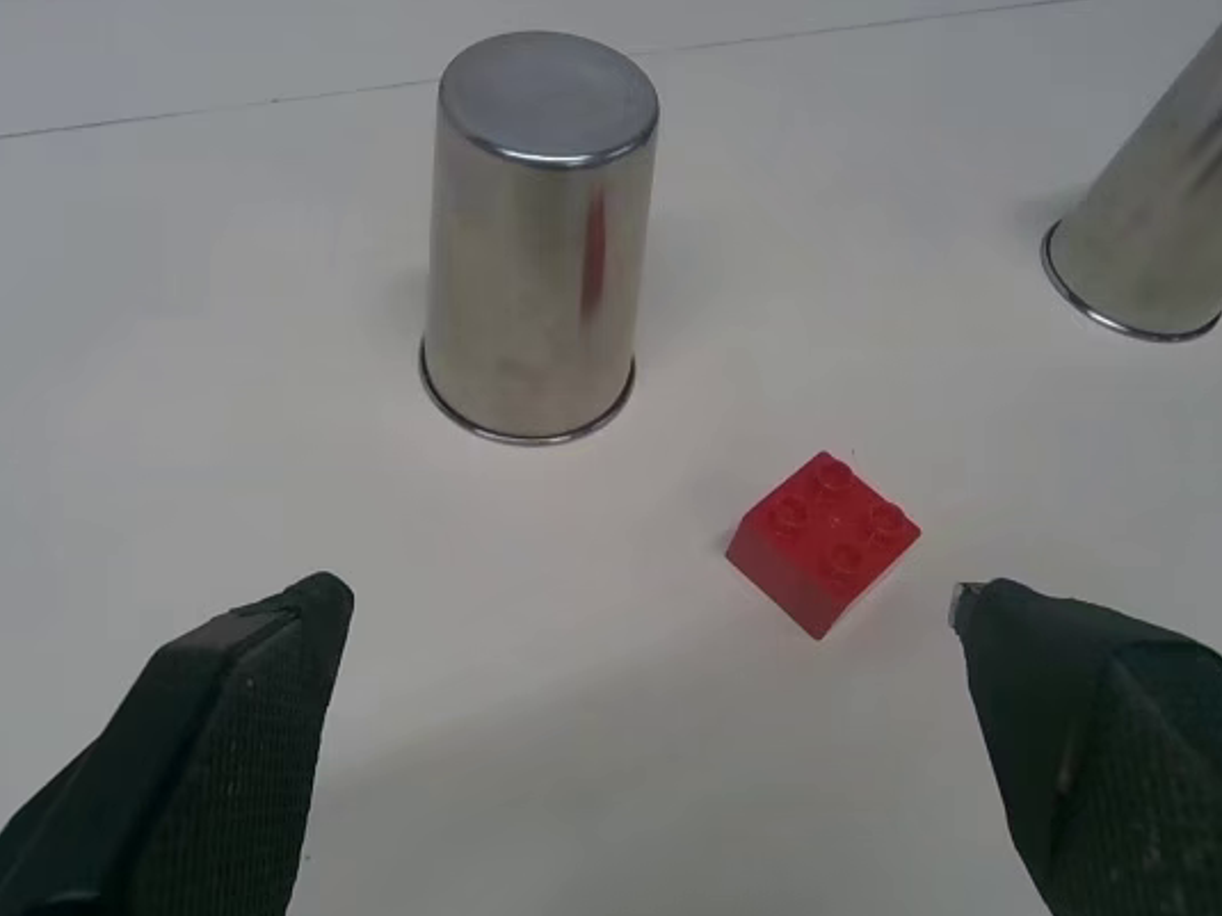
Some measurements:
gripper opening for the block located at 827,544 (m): 0.036
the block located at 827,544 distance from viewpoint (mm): 207
